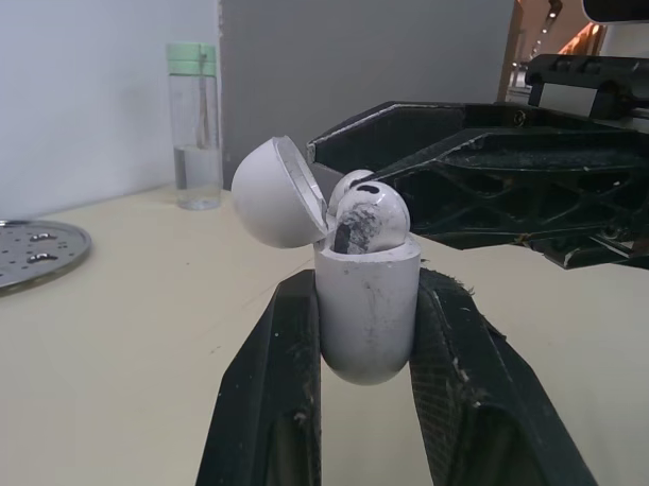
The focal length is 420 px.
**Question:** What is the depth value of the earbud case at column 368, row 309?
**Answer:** The camera is 7.6 cm from the earbud case at column 368, row 309.

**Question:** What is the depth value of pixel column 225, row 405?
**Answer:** The camera is 6.1 cm from pixel column 225, row 405.

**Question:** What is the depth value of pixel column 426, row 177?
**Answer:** The camera is 8.5 cm from pixel column 426, row 177.

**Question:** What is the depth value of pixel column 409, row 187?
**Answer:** The camera is 8.6 cm from pixel column 409, row 187.

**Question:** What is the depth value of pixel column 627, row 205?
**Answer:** The camera is 9.8 cm from pixel column 627, row 205.

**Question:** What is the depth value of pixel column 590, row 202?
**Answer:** The camera is 9.5 cm from pixel column 590, row 202.

